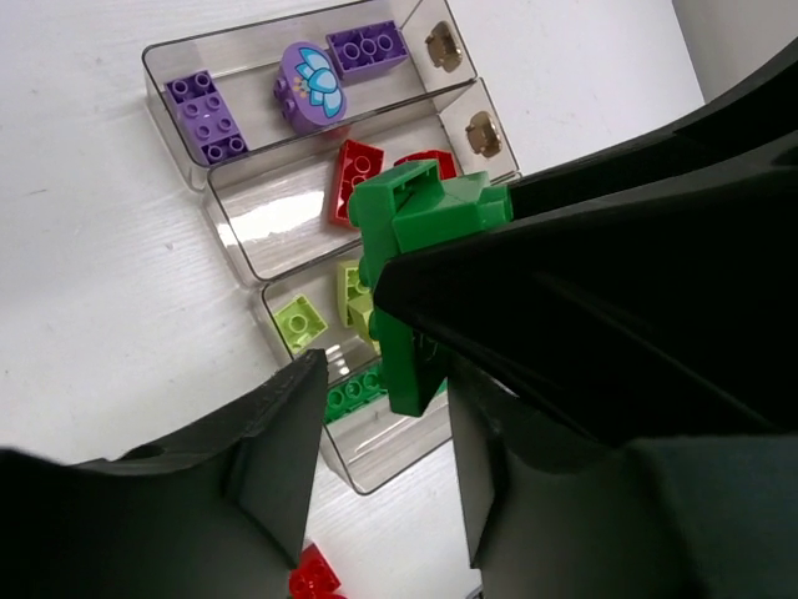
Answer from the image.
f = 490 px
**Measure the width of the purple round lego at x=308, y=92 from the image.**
Around 5 cm

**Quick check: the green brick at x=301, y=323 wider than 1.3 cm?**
Yep

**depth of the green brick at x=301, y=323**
Around 36 cm

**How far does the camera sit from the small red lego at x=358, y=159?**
Around 38 cm

